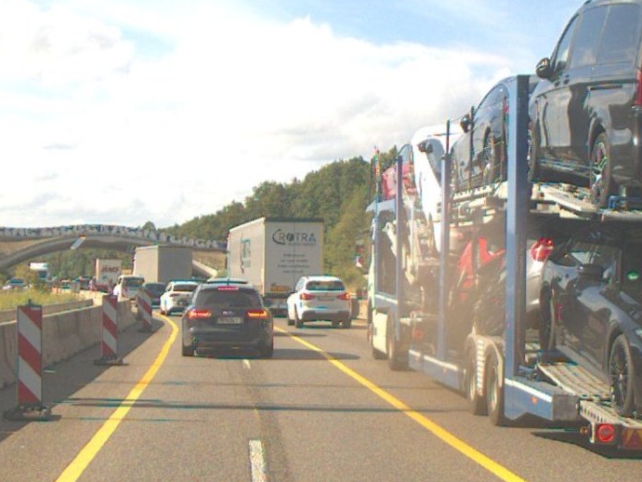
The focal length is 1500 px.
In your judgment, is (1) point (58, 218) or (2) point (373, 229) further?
(2) point (373, 229)

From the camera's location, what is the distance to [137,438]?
14358mm

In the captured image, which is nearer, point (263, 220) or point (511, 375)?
point (511, 375)

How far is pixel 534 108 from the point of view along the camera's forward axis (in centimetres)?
1490

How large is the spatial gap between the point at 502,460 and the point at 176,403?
6373 mm

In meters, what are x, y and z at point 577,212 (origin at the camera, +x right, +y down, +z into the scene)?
(2.30, -0.24, 13.57)

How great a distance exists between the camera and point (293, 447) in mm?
13826

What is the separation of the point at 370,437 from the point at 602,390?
8.06 ft

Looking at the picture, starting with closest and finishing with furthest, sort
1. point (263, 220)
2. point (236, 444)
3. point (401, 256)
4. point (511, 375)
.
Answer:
1. point (236, 444)
2. point (511, 375)
3. point (401, 256)
4. point (263, 220)

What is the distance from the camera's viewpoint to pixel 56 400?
18.9m

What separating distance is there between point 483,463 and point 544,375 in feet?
6.64

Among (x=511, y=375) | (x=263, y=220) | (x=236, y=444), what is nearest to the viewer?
(x=236, y=444)

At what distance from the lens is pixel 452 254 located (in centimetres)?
1983

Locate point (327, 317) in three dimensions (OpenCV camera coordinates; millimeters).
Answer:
(224, 2434, 49827)

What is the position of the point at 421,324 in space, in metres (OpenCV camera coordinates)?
(1.65, 1.31, 24.72)

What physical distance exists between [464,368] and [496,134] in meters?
2.79

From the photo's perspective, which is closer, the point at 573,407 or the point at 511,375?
the point at 573,407

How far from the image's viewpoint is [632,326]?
12.3m

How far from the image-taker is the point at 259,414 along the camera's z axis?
56.0 ft

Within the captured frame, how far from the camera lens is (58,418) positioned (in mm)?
16333

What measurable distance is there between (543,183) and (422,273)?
8.88m

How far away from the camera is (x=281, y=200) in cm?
6306

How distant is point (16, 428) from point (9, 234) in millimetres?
2236
